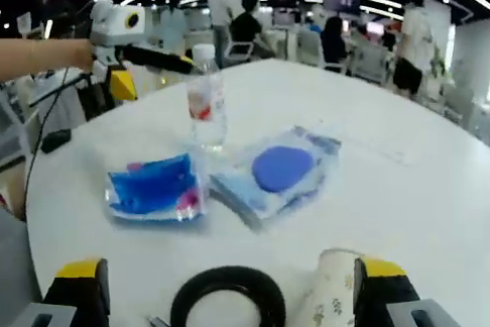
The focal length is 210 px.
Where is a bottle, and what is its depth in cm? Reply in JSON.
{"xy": [207, 111], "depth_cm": 32.3}
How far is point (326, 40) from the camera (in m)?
1.876
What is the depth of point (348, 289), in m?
0.120
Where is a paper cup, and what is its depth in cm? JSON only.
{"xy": [321, 324], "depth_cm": 10.9}
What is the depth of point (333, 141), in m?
0.333
